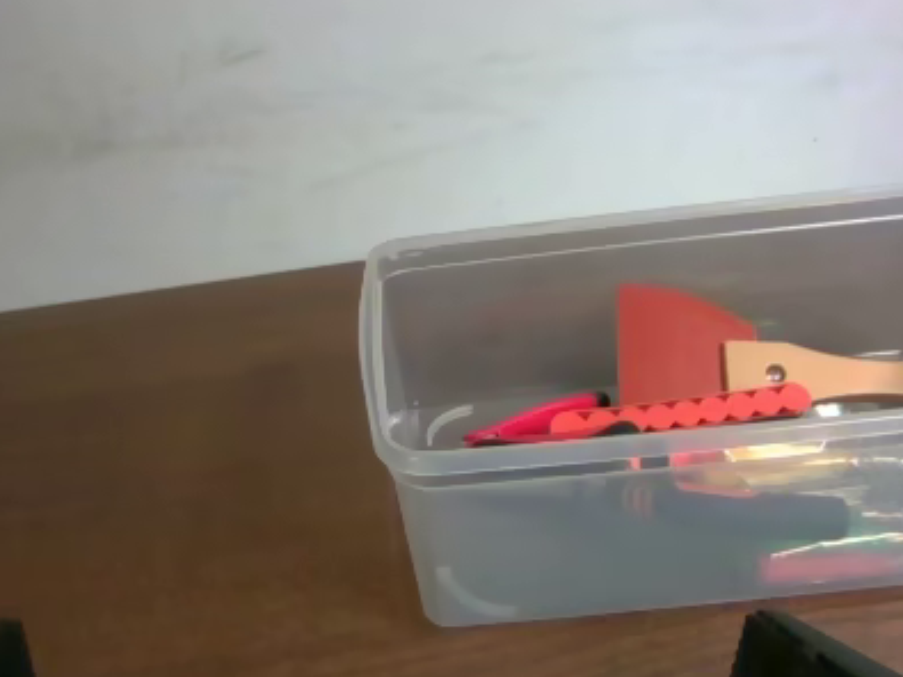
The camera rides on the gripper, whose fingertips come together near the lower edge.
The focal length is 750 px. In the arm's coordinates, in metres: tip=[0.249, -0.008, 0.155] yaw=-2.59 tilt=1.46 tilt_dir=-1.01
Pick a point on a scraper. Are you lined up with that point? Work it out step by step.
Scraper: pixel (686, 341)
Where the gripper would land if lowered straight down: below the picture
Gap right in the picture: about 0.141 m
Gap up in the picture: about 0.274 m
Picture right, in the arm's axes = (cos(yaw), sin(yaw)) = (cos(-2.59), sin(-2.59)) = (-0.852, -0.524)
Picture up, in the arm's axes = (-sin(yaw), cos(yaw)) = (0.524, -0.852)
Move = gap right * picture right + gap up * picture up = 0.141 * (-0.852, -0.524) + 0.274 * (0.524, -0.852) = (0.023, -0.307) m
Target = tip + move = (0.249, -0.008) + (0.023, -0.307) = (0.272, -0.315) m
Distance to move = sqrt(0.023^2 + (-0.307)^2) = 0.308 m
Lined up (within 0.02 m)? 0.308 >= 0.02, so no
